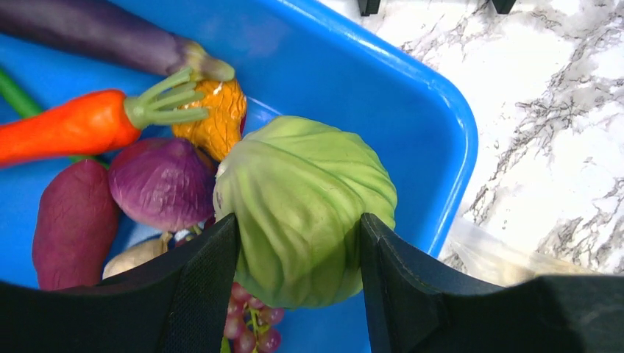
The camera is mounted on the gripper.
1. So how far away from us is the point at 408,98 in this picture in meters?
0.194
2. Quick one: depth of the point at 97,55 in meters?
0.227
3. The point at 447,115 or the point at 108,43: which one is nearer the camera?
point at 447,115
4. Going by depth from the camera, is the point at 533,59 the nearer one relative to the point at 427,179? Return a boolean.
false
